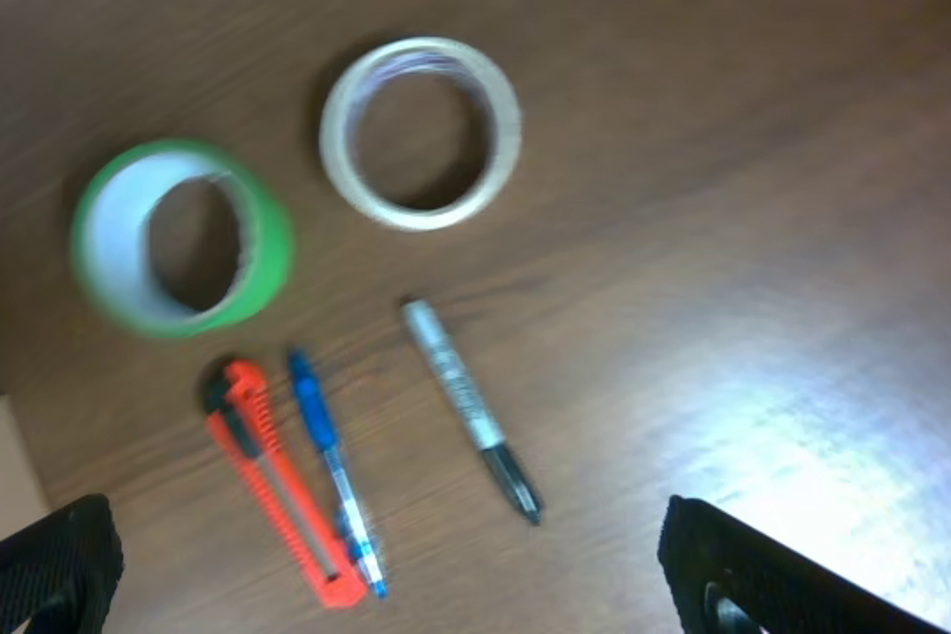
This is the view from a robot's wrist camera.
| claw tip to the tape roll at pixel (171, 161) distance | 0.231 meters. |
| gripper tip distance to the blue pen at pixel (307, 388) | 0.216 meters. |
